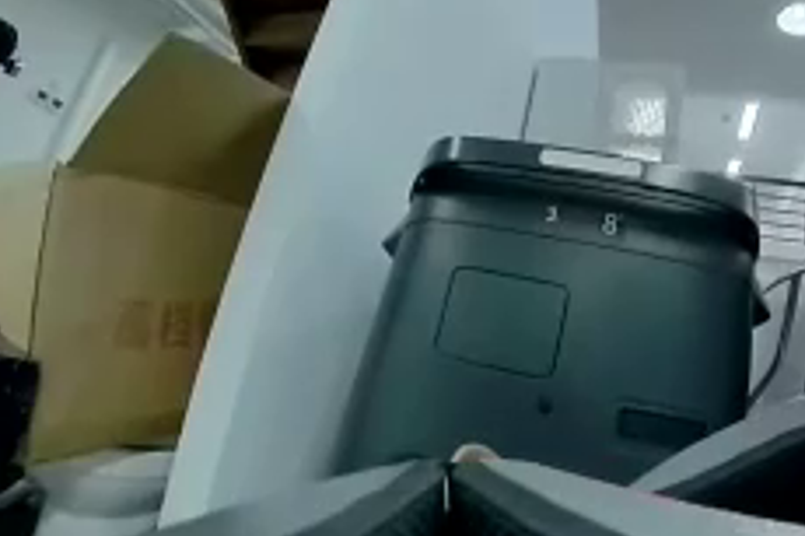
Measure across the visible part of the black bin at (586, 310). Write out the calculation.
True span ~ 53.2 cm
Edges: (376, 305), (758, 314)
Apparent span = sqrt((758 - 376)**2 + (314 - 305)**2) = 382 px
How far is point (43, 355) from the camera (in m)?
0.66
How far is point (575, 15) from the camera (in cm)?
277.6
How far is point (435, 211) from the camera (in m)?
0.77
